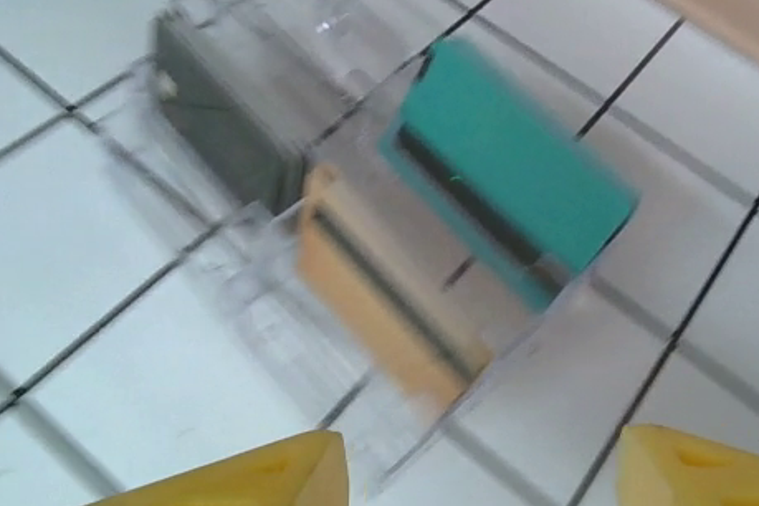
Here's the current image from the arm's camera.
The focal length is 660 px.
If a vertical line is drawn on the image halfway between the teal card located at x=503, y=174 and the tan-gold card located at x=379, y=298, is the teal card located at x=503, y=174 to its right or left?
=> right
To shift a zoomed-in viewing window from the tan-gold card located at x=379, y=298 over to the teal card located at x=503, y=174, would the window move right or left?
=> right
